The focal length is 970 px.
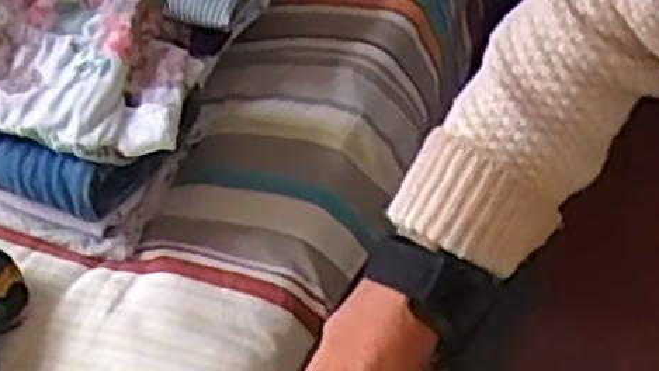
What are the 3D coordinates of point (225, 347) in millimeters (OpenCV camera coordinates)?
(-70, 108, 638)

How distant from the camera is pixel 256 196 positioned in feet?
2.408

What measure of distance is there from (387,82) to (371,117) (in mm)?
38

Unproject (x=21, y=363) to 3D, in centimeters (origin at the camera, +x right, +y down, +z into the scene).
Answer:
(-20.5, 11.8, 62.4)

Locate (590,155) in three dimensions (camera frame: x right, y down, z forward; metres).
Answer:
(0.119, -0.013, 0.467)

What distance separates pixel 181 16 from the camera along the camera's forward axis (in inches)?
30.01

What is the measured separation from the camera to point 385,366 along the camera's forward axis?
17.59 inches

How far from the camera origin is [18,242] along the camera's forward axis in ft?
2.292

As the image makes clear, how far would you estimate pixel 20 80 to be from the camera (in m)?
0.673

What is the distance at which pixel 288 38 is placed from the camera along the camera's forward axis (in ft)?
2.796

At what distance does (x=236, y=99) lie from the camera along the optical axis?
0.805m

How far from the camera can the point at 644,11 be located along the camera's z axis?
408 mm

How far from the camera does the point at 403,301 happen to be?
0.449 m

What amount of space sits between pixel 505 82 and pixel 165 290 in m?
0.306

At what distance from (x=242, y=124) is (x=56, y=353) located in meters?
0.247

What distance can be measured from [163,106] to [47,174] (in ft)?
0.320
